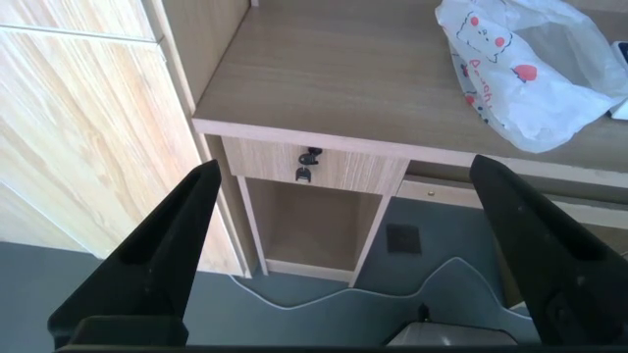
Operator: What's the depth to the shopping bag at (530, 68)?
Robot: Approx. 389mm
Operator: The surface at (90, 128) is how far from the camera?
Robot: Approx. 530mm
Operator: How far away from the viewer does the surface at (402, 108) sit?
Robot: Approx. 488mm
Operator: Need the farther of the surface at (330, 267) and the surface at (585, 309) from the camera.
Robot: The surface at (330, 267)
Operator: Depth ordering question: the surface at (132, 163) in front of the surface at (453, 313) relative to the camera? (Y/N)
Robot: Y
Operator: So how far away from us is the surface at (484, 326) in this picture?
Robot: Approx. 983mm
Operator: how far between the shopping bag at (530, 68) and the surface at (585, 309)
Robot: Approx. 409mm
